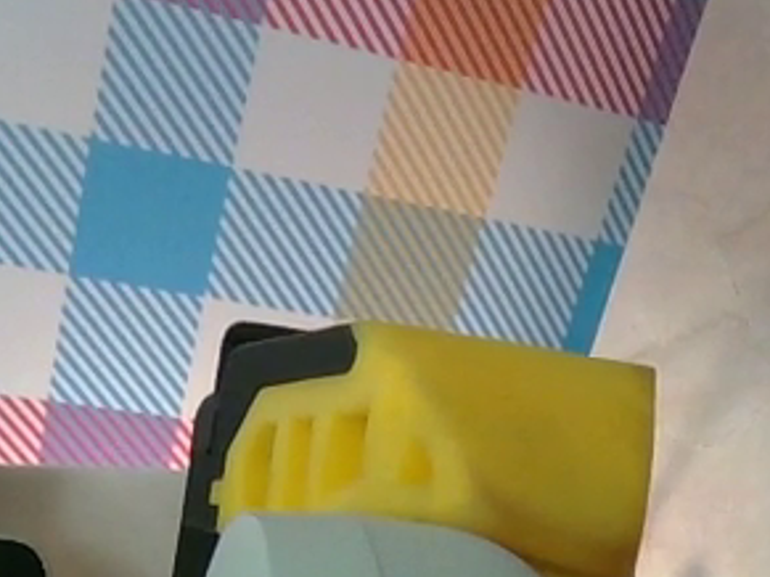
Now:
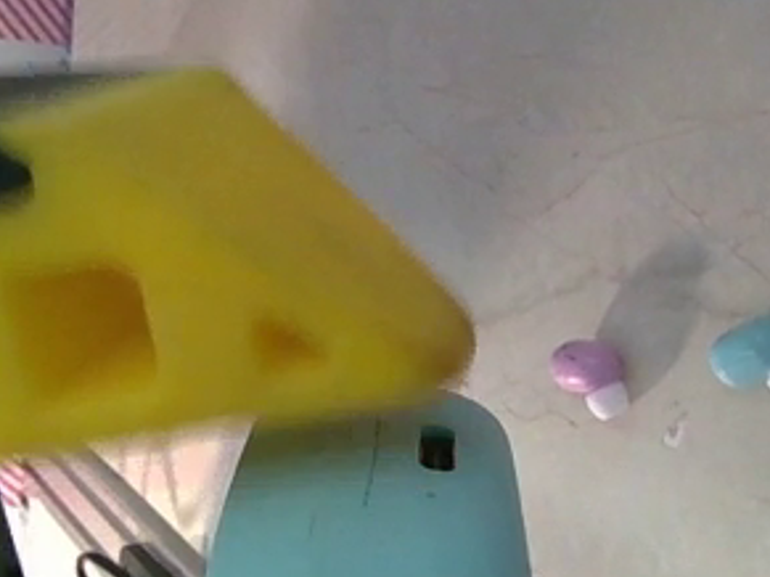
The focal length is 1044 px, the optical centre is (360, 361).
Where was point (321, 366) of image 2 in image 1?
moved
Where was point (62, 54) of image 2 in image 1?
[648, 130]
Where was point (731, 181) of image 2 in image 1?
out of view
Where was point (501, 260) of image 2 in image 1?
out of view
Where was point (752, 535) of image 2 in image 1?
out of view
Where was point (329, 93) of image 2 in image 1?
out of view
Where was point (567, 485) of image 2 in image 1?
out of view
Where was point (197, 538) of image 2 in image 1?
out of view
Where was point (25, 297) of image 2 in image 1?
moved
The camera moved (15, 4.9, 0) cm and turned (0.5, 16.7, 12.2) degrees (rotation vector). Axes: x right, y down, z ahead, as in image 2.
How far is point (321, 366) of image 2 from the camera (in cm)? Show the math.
In image 1: it moved, so can't triangulate
Depth by eye: about 8.0 cm
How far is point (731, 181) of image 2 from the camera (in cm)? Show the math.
In image 1: out of view, so can't triangulate
Depth by eye: about 27.0 cm
